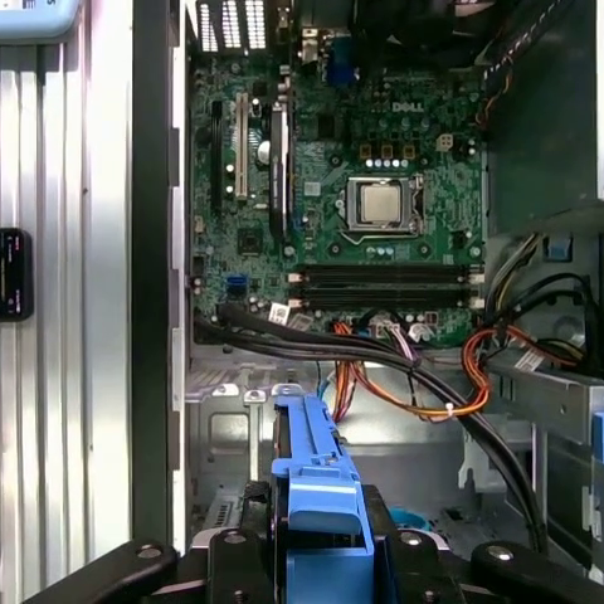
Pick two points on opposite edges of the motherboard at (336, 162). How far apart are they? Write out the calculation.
True span: about 21.2 cm
Opposite edges: (329, 324), (341, 65)
Apparent span = sqrt((341 - 329)^2 + (324 - 65)^2) = 259 px
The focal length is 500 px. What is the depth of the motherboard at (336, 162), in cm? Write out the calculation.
Depth = focal length * true span / apparent span = 500 * 21.2 / 259 = 40.9 cm
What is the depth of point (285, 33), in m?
0.370
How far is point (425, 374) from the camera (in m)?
0.354
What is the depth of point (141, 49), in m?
0.260
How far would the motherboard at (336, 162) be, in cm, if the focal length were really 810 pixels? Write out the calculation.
Depth = focal length * true span / apparent span = 810 * 21.2 / 259 = 66.3 cm
